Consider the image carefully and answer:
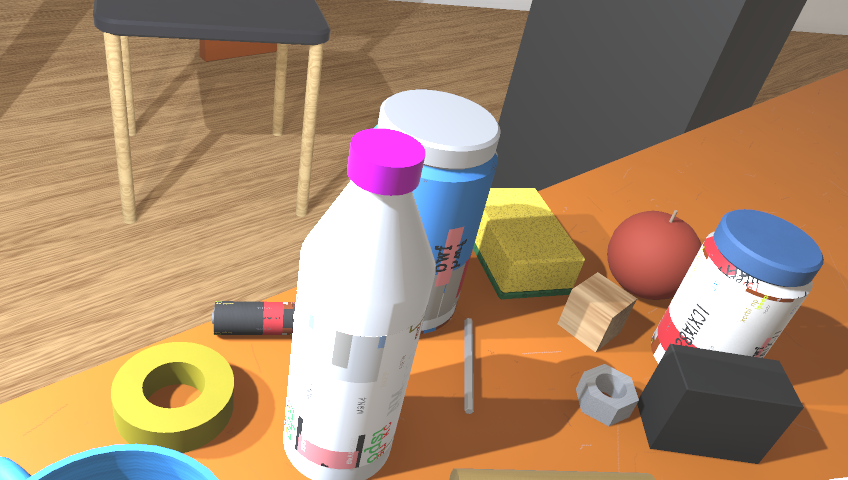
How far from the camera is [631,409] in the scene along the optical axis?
1.393ft

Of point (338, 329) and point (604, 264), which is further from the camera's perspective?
point (604, 264)

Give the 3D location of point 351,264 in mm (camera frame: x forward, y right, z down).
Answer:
(275, -29, 10)

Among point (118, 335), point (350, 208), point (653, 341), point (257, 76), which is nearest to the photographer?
point (350, 208)

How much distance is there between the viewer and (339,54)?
241.7cm

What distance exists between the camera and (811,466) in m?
0.427

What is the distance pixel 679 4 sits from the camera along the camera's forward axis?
3.961ft

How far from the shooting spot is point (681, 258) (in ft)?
1.612

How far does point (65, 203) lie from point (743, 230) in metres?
1.473

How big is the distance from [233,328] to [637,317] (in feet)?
0.970

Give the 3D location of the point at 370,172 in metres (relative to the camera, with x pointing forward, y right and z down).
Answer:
(0.259, -0.020, -0.026)

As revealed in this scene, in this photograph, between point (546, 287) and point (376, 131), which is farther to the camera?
point (546, 287)

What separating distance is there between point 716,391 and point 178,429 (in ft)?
0.962

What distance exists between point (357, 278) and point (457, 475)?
0.134 m

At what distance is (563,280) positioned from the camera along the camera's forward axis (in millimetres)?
505

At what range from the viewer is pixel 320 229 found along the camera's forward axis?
11.28 inches

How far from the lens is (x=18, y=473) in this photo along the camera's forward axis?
0.256m
